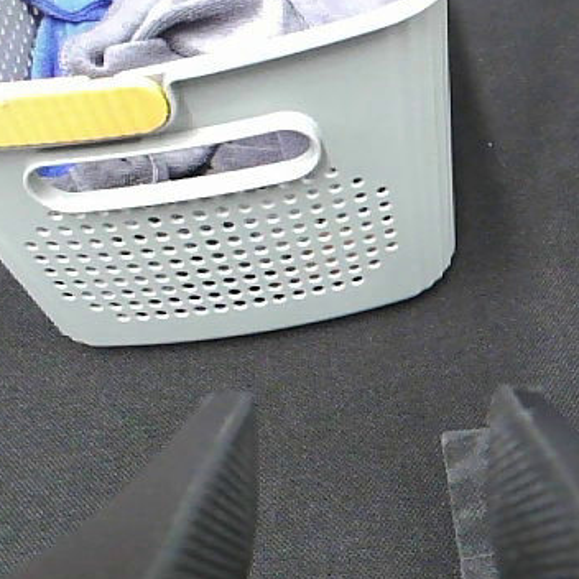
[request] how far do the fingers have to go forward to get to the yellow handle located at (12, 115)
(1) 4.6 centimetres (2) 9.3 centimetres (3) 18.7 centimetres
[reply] (3)
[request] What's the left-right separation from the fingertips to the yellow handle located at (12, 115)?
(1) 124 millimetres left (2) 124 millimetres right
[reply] (1)
